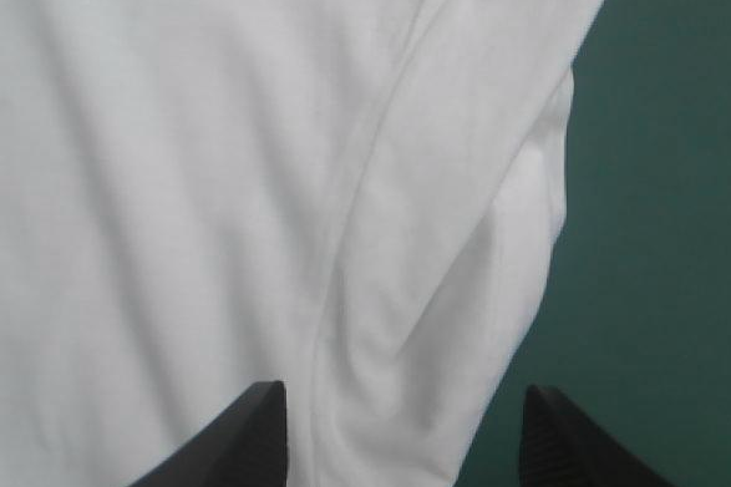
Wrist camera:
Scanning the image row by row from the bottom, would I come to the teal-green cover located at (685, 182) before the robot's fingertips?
No.
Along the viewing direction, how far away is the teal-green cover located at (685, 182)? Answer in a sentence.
I'd estimate 219 mm.
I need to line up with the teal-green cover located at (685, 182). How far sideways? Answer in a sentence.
It comes to 100 mm right.
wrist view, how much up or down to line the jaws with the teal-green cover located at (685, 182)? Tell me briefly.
Looks like 23 mm up.
